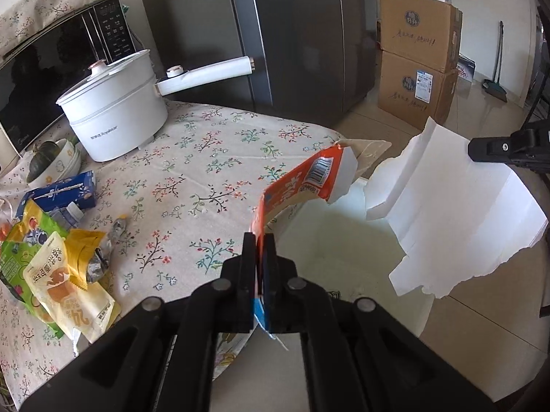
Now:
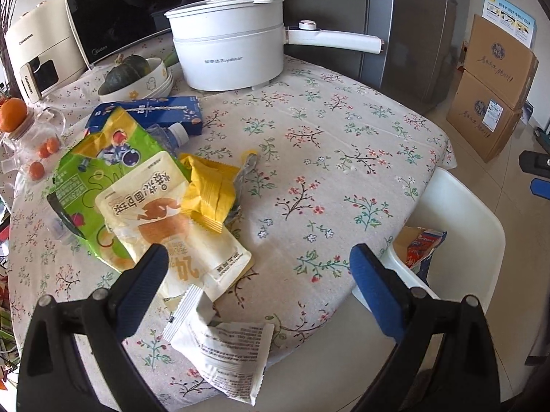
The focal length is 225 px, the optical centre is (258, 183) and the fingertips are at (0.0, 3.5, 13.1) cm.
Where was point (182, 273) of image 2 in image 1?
[76, 321]
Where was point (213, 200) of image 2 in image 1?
[75, 266]
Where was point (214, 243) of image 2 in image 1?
[93, 297]
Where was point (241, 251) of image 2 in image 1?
[111, 302]
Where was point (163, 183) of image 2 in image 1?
[58, 256]
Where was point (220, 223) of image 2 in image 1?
[85, 282]
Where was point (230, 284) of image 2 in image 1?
[106, 327]
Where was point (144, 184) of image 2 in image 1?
[48, 258]
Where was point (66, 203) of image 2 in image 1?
[10, 279]
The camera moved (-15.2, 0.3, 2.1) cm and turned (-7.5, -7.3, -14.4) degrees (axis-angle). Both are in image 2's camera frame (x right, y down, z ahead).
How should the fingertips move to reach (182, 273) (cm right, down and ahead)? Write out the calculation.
Same point in image 1: (76, 321)
Lens distortion: too large to triangulate
Depth ≈ 17.9 cm
Right of the camera ≈ -6.7 cm
Down from the camera ≈ 7.9 cm
Offset = (right, down, depth) − fingertips = (-6.7, 7.9, 17.9) − (0.0, 3.5, 13.1) = (-6.7, 4.4, 4.8) cm
Between the fingers? no
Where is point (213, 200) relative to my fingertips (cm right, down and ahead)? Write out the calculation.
Same point in image 1: (75, 266)
Lens distortion: too large to triangulate
Depth ≈ 18.2 cm
Right of the camera = (x − centre x) × depth / focal length = (213 − 258) × 18.2 / 225 = -3.6 cm
Down from the camera = (y − centre y) × depth / focal length = (200 − 183) × 18.2 / 225 = 1.4 cm
Offset = (right, down, depth) − fingertips = (-3.6, 1.4, 18.2) − (0.0, 3.5, 13.1) = (-3.6, -2.1, 5.1) cm
Between the fingers? no
